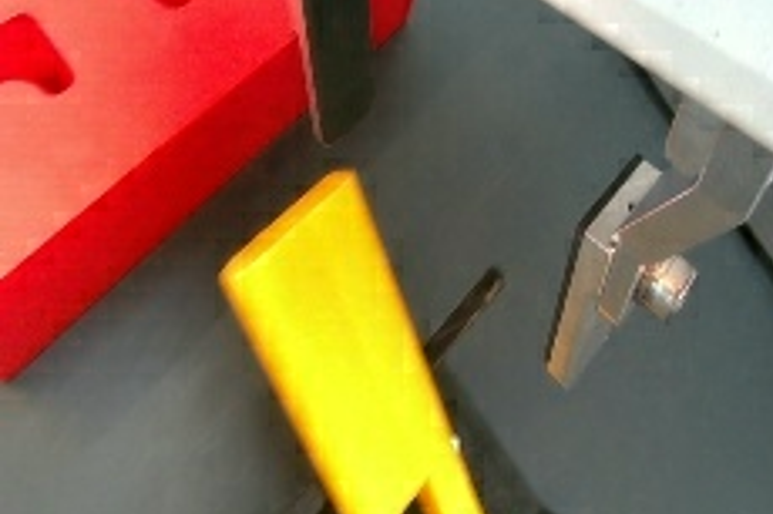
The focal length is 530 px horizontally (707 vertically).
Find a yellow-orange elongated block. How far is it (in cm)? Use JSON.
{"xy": [317, 300], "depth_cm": 13.7}
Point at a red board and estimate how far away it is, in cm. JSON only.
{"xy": [149, 48], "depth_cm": 18.8}
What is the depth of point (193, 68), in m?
0.191
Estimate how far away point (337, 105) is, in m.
0.153
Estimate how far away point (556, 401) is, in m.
0.263
